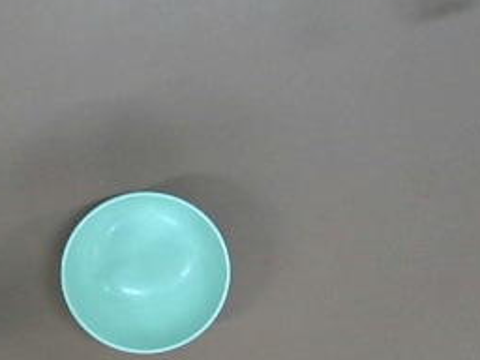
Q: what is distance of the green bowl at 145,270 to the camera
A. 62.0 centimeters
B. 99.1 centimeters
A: A
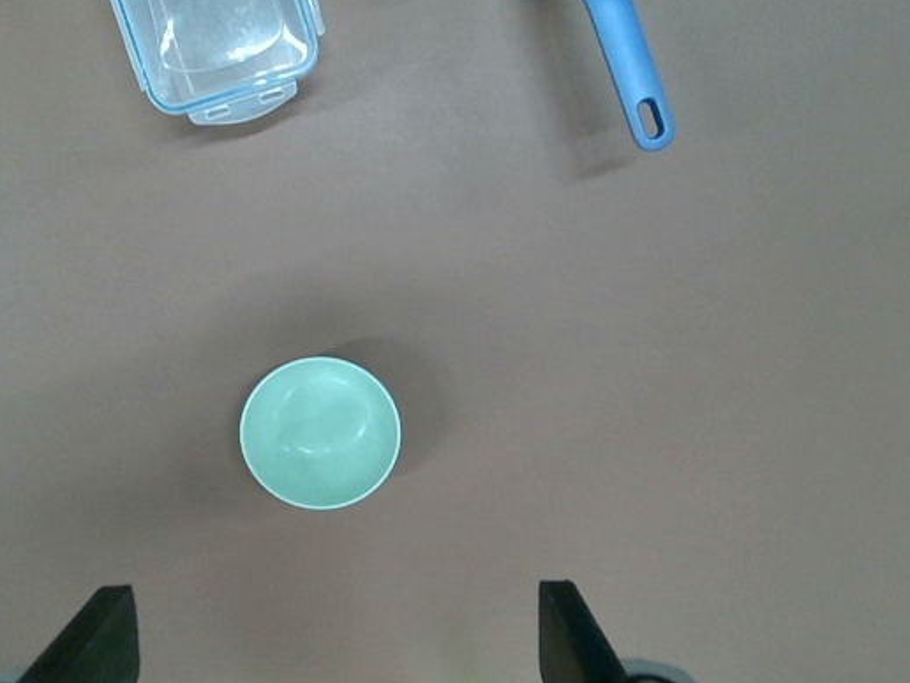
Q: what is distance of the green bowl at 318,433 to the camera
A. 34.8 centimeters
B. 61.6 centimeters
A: B
